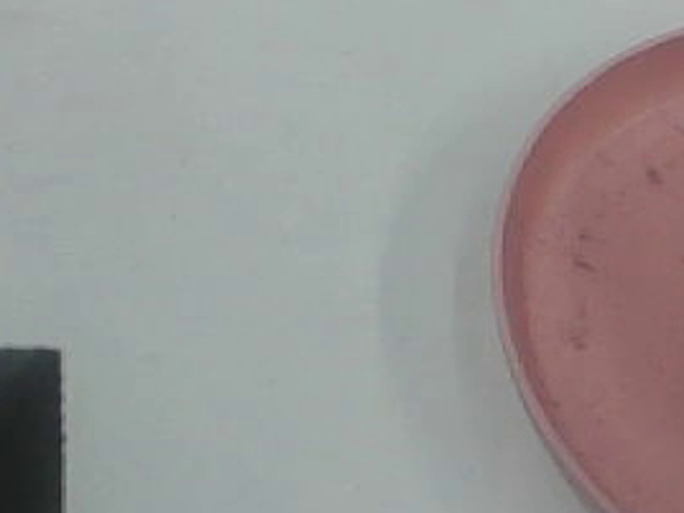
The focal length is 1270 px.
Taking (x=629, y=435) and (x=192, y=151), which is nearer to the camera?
(x=629, y=435)

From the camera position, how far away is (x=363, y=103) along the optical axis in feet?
1.45

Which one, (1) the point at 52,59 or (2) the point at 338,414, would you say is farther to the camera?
(1) the point at 52,59

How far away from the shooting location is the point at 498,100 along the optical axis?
44.0 cm

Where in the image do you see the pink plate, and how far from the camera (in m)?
(652, 282), 0.395 m

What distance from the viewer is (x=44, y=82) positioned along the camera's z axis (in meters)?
0.45

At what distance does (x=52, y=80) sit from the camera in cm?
45.2

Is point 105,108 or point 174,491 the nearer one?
point 174,491

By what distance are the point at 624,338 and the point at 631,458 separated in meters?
0.04

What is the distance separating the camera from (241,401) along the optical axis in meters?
0.38

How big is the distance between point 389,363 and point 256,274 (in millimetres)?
52

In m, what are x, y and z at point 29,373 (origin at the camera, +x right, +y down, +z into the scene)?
(-0.026, 0.010, 0.112)

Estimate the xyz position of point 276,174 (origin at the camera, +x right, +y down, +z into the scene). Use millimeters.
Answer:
(-22, -27, 427)

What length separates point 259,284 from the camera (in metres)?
0.40

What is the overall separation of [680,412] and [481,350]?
2.39 inches

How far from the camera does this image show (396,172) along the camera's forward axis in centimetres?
42.5

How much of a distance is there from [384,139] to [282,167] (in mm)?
36

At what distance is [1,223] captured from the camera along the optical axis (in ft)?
1.38
